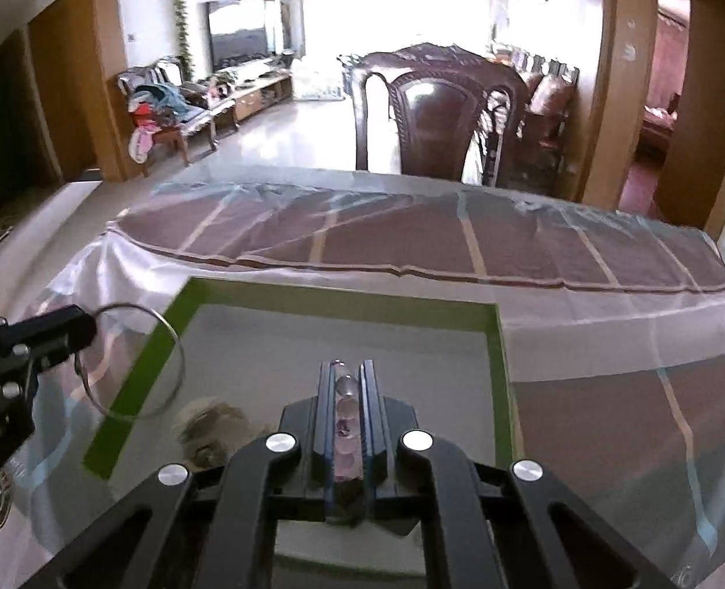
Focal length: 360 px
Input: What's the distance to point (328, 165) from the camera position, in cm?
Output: The distance between the lens and point (328, 165) is 256.4 centimeters.
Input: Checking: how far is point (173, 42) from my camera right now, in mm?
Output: The estimated depth of point (173, 42) from the camera is 2574 millimeters.
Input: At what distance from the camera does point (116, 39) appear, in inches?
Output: Relative to the camera, point (116, 39) sits at a depth of 73.5 inches.
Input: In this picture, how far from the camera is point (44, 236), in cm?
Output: In camera coordinates, point (44, 236) has a depth of 199.0 centimeters.
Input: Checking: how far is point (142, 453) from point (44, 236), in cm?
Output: Point (142, 453) and point (44, 236) sit about 302.0 centimeters from each other.
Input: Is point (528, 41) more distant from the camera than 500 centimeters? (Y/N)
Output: N
